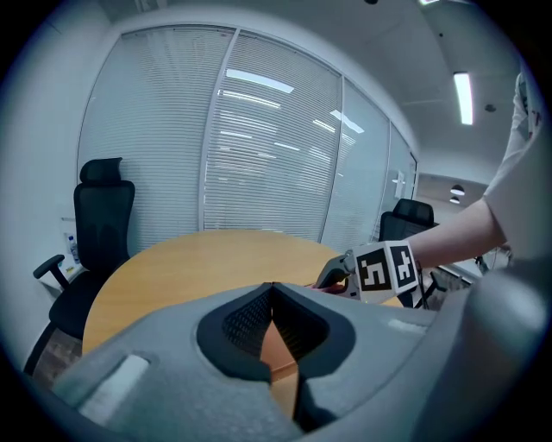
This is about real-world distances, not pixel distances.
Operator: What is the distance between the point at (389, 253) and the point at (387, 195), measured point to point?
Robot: 2.372 m
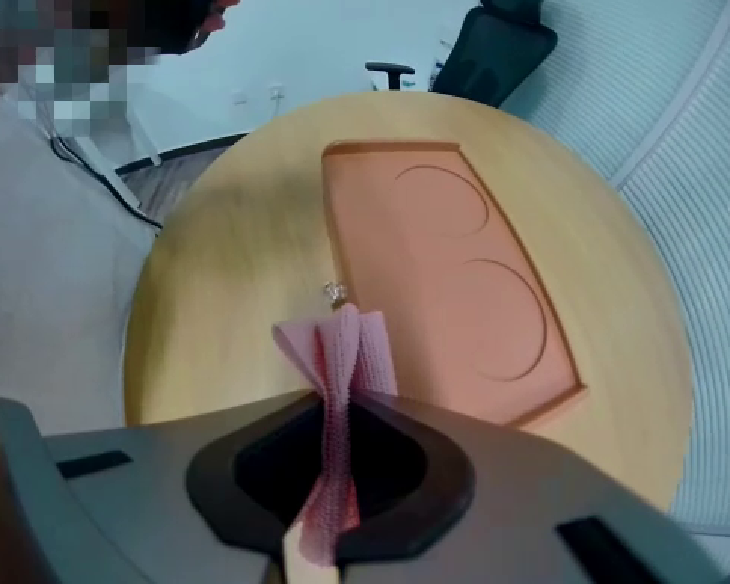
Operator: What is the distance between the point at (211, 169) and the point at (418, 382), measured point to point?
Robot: 0.381 m
